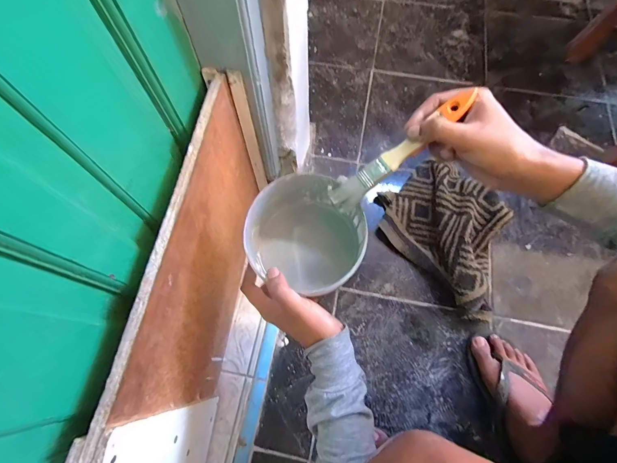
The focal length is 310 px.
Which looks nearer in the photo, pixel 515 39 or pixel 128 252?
pixel 128 252

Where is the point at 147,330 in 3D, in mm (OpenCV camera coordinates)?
(-152, 94, 295)

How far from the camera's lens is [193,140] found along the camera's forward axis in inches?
14.15

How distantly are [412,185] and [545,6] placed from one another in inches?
32.33

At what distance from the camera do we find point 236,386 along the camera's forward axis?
54.3cm

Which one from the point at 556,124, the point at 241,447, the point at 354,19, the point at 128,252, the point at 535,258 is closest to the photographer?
the point at 128,252

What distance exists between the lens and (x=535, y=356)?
57.8 centimetres

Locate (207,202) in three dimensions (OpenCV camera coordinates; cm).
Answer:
(-13.0, -3.7, 40.3)

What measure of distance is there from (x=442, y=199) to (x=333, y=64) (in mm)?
506

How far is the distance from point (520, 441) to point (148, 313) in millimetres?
566

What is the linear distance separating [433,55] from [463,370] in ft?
2.68

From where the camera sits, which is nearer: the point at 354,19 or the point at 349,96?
the point at 349,96

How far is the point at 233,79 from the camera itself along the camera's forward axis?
0.41m

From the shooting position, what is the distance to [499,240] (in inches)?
26.02

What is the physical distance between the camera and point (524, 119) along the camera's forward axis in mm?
802

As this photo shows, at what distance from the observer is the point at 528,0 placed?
3.177 feet

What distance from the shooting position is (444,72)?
2.795 feet

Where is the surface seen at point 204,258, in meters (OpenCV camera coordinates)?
(-0.138, 0.036, 0.415)

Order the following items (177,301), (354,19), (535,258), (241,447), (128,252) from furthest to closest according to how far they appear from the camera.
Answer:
(354,19) → (535,258) → (241,447) → (177,301) → (128,252)

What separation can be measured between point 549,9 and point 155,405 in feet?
4.58

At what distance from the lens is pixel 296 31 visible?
54.2cm

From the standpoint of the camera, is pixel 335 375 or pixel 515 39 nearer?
pixel 335 375

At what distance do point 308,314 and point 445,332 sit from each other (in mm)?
392
